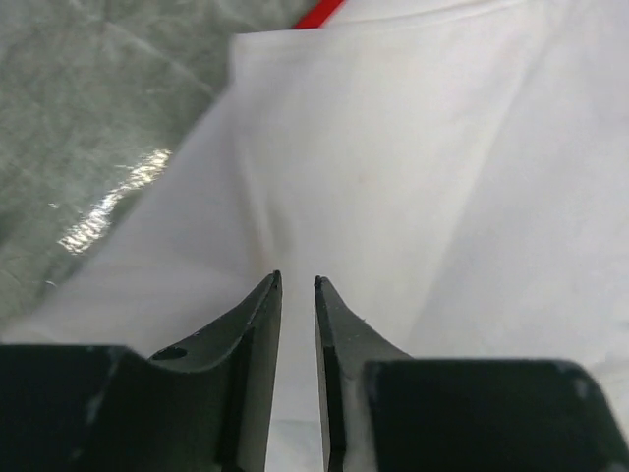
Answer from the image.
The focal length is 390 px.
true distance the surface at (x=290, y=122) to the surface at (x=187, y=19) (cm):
5.9
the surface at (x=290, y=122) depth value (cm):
17.7
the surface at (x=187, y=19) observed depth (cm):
15.6
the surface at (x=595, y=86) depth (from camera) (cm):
22.0
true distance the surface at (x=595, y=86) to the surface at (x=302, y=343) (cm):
22.2
